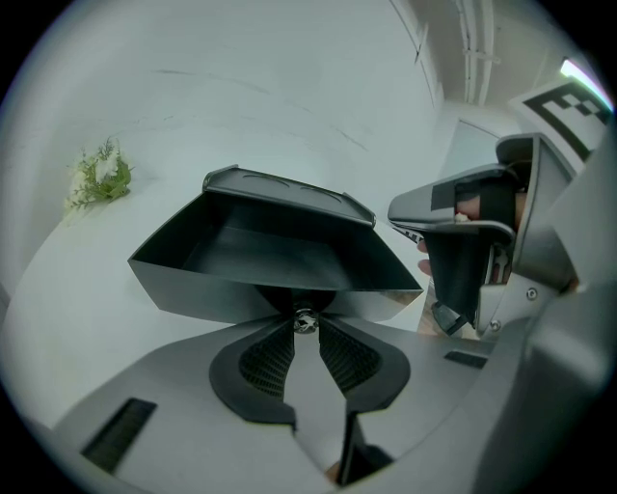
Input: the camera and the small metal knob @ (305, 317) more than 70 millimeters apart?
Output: yes
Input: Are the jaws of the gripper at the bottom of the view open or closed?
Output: Slightly open, around the knob
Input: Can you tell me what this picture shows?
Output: A wrist-level fisheye view shows a gripper at the round knob of an empty dark drawer-like box on a white surface, with white flowers and greenery to the left and another gripper-like device to the right.
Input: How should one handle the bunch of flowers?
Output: Hold it gently by the stems so the petals and leaves aren't crushed.
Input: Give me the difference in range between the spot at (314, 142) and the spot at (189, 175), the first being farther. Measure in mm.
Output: The gap is 199 millimeters.
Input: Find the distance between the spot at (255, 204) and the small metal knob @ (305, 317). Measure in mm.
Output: About 136 millimeters.
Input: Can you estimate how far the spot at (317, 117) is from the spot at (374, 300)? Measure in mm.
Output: It comes to 639 millimeters.
